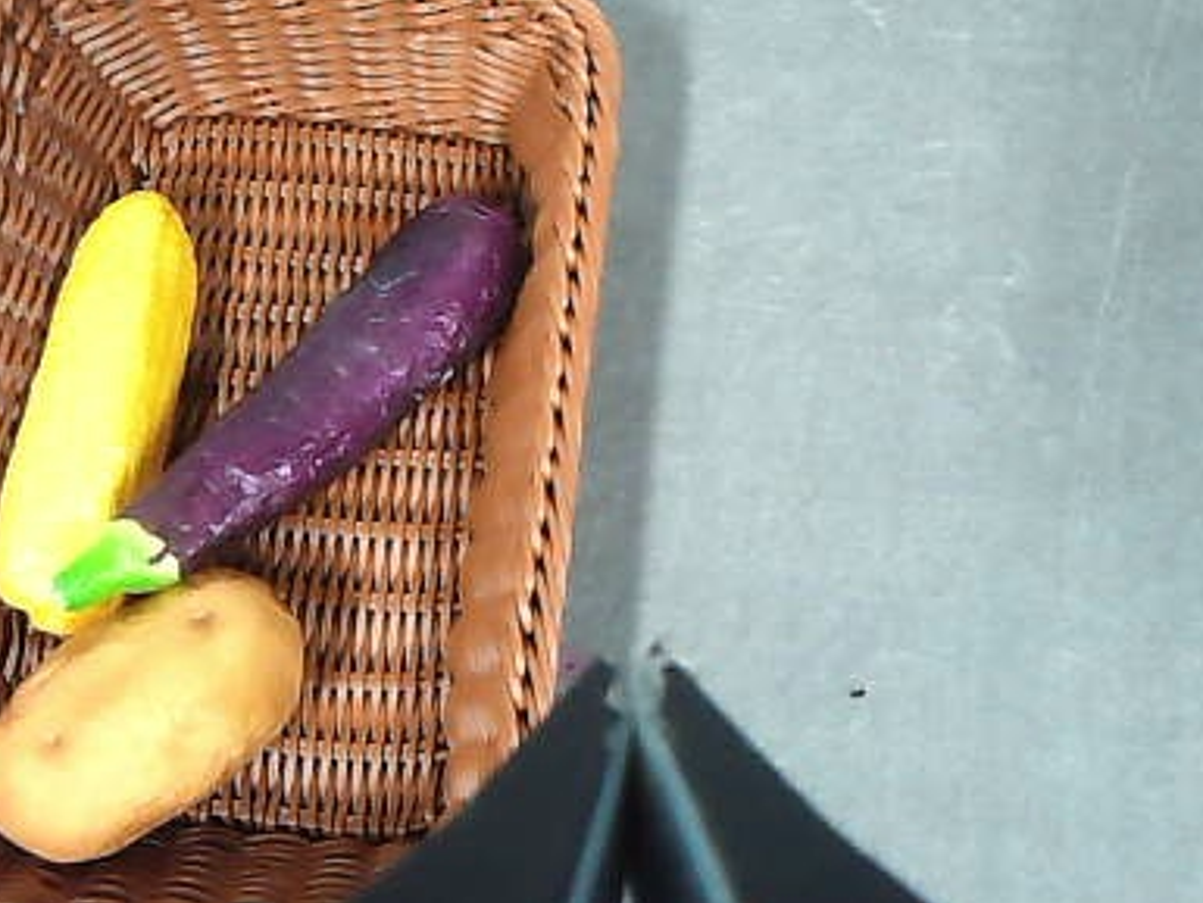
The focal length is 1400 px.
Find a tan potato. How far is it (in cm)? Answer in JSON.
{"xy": [135, 717], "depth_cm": 36.2}
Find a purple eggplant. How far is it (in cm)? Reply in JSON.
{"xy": [329, 389], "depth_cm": 39.5}
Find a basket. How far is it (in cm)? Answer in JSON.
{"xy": [548, 142], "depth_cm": 42.9}
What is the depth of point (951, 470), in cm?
45.6
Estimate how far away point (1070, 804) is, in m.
0.432
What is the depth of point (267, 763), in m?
0.421
